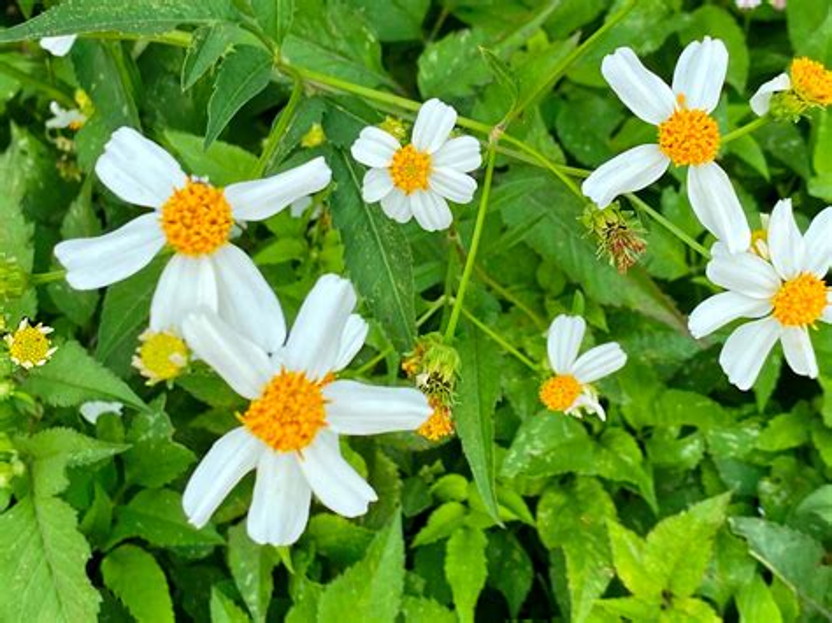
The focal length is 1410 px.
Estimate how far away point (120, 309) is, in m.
0.220
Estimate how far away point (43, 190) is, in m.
0.275
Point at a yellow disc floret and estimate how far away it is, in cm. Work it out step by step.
Location: (288, 411)
Edge pixels: (258, 437), (329, 376)
Apparent span = √((329 - 258)² + (437 - 376)²) = 94 px
Real span ≈ 1.2 cm
Distance = focal length × real span / apparent span = 1410 × 1.2 / 94 = 18.0 cm
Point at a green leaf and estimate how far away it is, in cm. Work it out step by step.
Location: (374, 255)
Edge pixels: (334, 153), (409, 348)
Apparent span = √((409 - 334)² + (348 - 153)²) = 209 px
Real span ≈ 2.9 cm
Distance = focal length × real span / apparent span = 1410 × 2.9 / 209 = 19.6 cm
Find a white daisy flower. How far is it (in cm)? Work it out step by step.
Location: (188, 234)
Edge pixels: (58, 244), (269, 286)
Apparent span = √((269 - 58)² + (286 - 244)²) = 215 px
Real span ≈ 2.8 cm
Distance = focal length × real span / apparent span = 1410 × 2.8 / 215 = 18.4 cm
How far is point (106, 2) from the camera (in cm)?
18.4
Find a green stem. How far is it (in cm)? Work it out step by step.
Location: (473, 246)
Edge pixels: (450, 341), (495, 144)
Apparent span = √((495 - 450)² + (341 - 144)²) = 202 px
Real span ≈ 2.9 cm
Distance = focal length × real span / apparent span = 1410 × 2.9 / 202 = 20.2 cm
